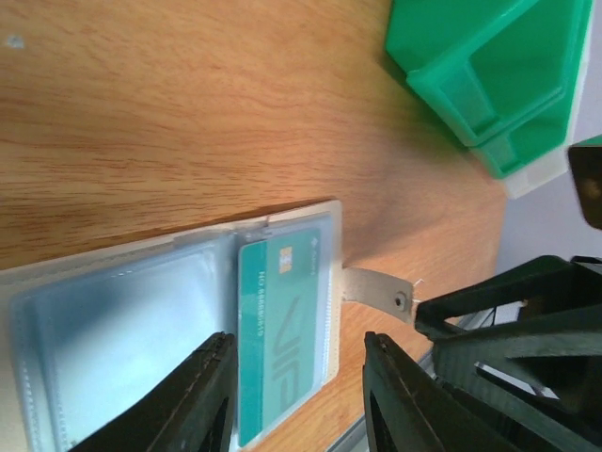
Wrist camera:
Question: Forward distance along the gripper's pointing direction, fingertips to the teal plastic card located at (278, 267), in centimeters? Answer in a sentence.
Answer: The forward offset of the teal plastic card located at (278, 267) from the gripper's fingertips along the tool axis is 6.4 centimeters.

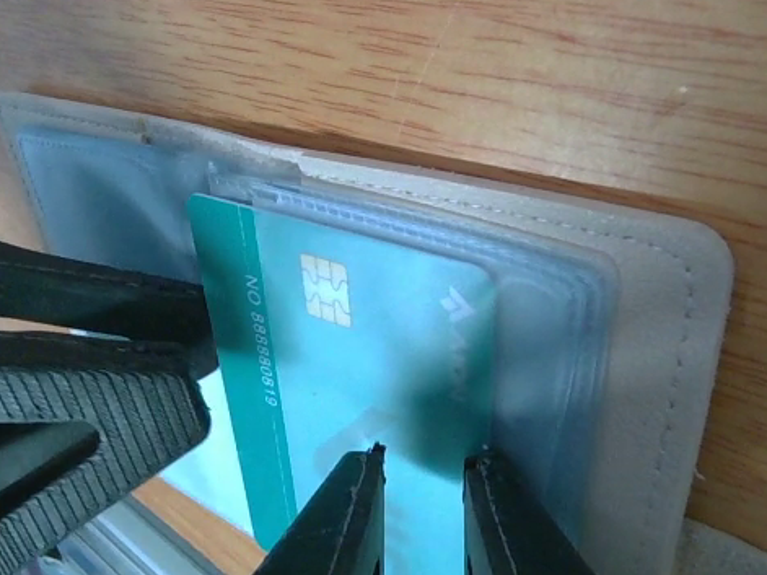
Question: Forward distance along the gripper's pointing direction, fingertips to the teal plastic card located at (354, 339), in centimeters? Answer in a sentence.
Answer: The forward offset of the teal plastic card located at (354, 339) from the gripper's fingertips along the tool axis is 0.9 centimeters.

